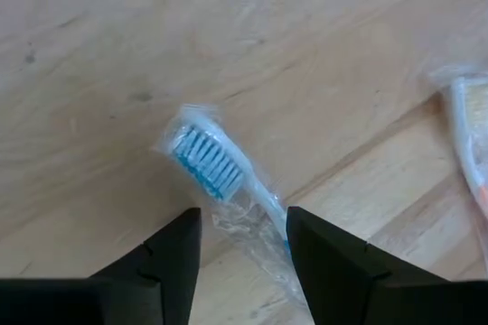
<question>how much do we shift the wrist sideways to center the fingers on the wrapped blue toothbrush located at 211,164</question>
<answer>left by 0.011 meters</answer>
